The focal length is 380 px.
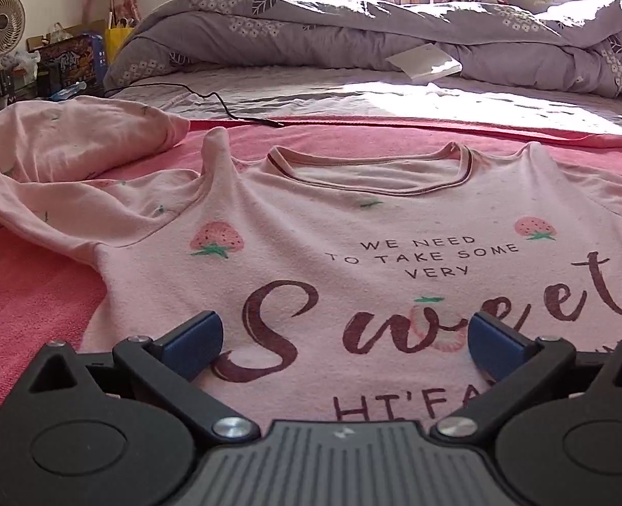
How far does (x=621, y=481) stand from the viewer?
3.6 centimetres

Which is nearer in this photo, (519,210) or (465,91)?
(519,210)

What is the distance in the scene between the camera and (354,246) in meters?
0.212

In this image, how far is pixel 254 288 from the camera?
176mm

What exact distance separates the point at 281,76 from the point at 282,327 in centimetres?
79.5

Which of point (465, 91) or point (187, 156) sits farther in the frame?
point (465, 91)

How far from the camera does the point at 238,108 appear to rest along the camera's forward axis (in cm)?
56.3

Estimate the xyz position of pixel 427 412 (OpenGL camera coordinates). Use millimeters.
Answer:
(38, -54, -116)

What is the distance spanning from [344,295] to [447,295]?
4.9cm

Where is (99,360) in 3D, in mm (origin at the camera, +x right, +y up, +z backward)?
(-56, -29, -87)

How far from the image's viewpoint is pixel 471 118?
0.522 meters

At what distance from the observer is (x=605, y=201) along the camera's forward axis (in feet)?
0.808

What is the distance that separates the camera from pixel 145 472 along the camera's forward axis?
0.049 m

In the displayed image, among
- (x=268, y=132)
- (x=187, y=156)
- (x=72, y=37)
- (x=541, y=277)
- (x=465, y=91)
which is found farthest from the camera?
(x=72, y=37)

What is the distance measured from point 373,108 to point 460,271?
434 millimetres

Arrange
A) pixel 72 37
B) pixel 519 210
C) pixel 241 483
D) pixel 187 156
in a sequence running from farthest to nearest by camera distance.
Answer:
pixel 72 37
pixel 187 156
pixel 519 210
pixel 241 483

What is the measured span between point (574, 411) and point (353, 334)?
102 mm

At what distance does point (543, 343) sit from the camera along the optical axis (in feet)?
0.284

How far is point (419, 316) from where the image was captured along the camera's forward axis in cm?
16.0

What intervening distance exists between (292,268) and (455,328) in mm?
85

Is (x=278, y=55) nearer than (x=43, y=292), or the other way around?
(x=43, y=292)

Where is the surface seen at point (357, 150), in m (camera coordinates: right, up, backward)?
(0.045, 0.101, -0.366)

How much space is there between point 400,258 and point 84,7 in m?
2.789
